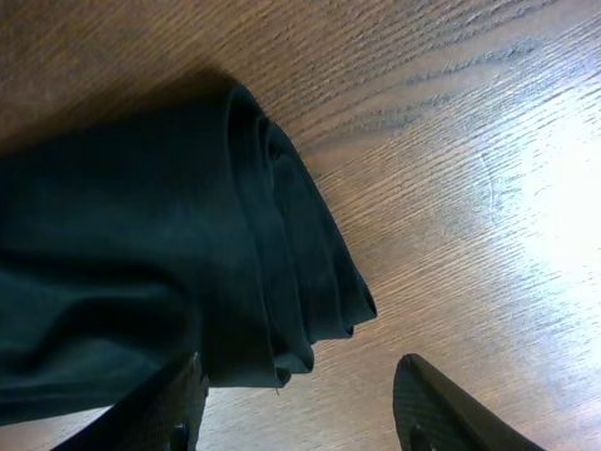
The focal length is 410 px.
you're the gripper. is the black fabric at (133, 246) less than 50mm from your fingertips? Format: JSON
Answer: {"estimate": false}
